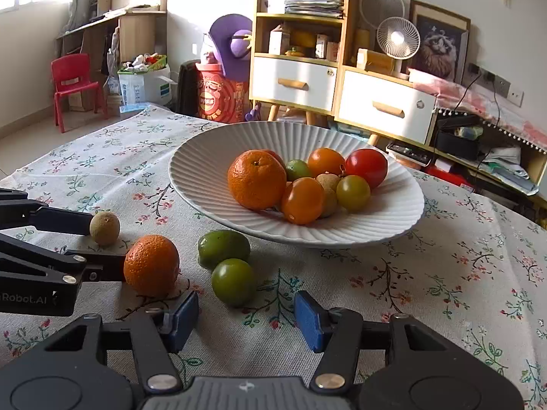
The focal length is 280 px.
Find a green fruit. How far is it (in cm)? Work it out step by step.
Position in the image: (217, 246)
Edges: (198, 254), (247, 240)
Apparent size = √((247 - 198)² + (254 - 240)²) = 51 px
Actual size ≈ 3.1 cm
Distance from the camera = focal length × actual size / apparent size = 280 × 3.1 / 51 = 17.0 cm
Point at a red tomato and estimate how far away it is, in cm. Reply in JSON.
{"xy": [369, 164], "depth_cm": 20.9}
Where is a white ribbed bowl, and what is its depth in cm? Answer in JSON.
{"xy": [200, 164], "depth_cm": 22.8}
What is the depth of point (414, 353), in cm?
6.1
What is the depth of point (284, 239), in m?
0.141
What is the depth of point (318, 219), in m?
0.204
